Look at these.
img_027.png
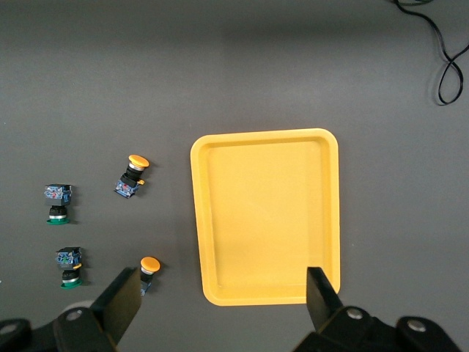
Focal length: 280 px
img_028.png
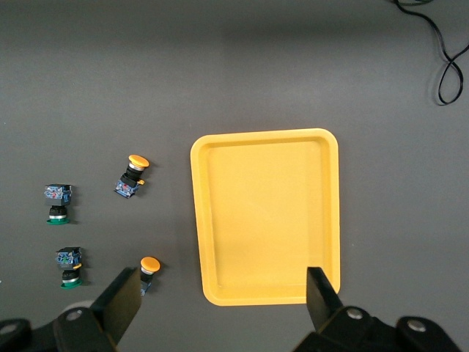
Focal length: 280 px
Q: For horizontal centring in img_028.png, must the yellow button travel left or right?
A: right
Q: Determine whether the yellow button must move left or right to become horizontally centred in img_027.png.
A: right
